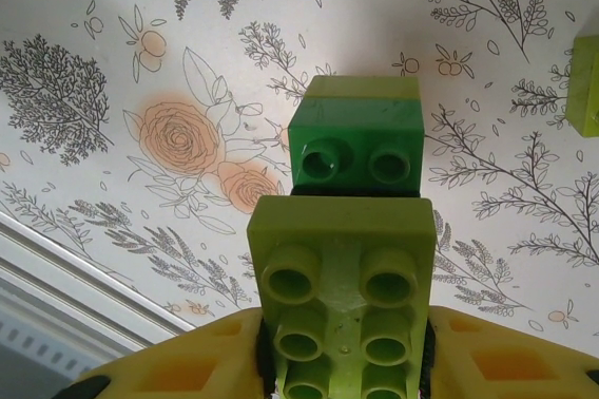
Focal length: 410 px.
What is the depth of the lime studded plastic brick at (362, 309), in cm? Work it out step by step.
Real size ≈ 3.1 cm
Edge pixels: (263, 309), (427, 309)
Size in pixels = 427 − 263 = 164 px
Depth = focal length × real size ÷ size in pixels = 410 × 3.1 ÷ 164 = 7.8 cm
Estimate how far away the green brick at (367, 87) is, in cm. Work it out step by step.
Real size ≈ 3.0 cm
Edge pixels: (308, 86), (418, 88)
Size in pixels = √((418 − 308)² + (88 − 86)²) = 110 px
Depth = focal length × real size ÷ size in pixels = 410 × 3.0 ÷ 110 = 11.2 cm
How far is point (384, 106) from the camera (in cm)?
10.2
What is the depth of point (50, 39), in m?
0.173
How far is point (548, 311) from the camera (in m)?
0.218
